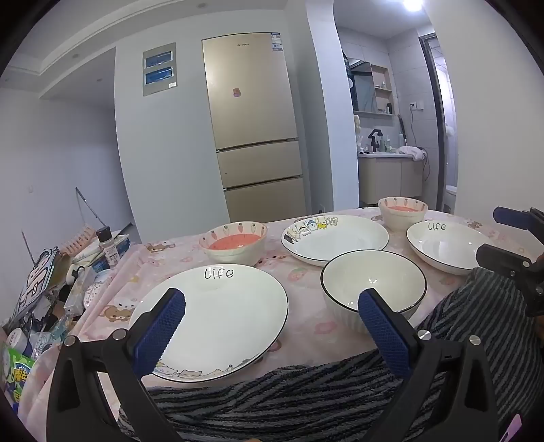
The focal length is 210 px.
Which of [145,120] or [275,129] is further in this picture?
[145,120]

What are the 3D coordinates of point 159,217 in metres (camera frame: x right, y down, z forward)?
(-1.035, -0.113, 1.736)

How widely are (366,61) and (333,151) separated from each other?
1302mm

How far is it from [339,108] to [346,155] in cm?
36.4

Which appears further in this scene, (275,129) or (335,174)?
(335,174)

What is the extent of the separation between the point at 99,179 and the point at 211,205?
2.349 m

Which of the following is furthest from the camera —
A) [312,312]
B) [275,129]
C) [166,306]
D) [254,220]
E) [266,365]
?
[254,220]

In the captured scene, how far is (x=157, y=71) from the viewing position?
1.236 metres

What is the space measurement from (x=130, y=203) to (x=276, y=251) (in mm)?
1819

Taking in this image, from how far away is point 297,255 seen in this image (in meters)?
0.328

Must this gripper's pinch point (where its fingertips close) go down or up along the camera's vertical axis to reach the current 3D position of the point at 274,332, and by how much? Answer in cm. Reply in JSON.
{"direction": "down", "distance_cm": 7.1}

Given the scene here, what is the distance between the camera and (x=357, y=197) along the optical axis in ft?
5.150

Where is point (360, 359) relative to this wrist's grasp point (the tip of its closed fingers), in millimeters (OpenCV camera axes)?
(77, 78, 13)

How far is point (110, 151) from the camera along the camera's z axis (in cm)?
268.2

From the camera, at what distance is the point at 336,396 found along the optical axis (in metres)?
0.111

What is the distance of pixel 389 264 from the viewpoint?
0.230 metres

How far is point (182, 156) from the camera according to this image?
62.98 inches

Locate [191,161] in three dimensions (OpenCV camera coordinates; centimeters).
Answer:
(-69.1, -58.3, 163.4)

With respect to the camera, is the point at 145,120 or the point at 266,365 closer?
the point at 266,365

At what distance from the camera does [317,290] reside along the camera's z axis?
0.930 feet

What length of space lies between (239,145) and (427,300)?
122.3cm

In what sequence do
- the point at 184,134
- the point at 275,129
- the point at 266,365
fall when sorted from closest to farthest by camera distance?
1. the point at 266,365
2. the point at 275,129
3. the point at 184,134

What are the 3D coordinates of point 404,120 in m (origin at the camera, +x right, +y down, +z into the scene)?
(1.484, -1.221, 1.762)

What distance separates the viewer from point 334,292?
0.232 m

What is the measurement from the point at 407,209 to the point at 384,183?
1.329 metres

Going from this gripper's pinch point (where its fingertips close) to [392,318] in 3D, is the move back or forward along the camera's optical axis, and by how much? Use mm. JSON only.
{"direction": "back", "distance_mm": 58}

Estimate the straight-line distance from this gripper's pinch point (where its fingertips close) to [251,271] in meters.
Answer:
0.176
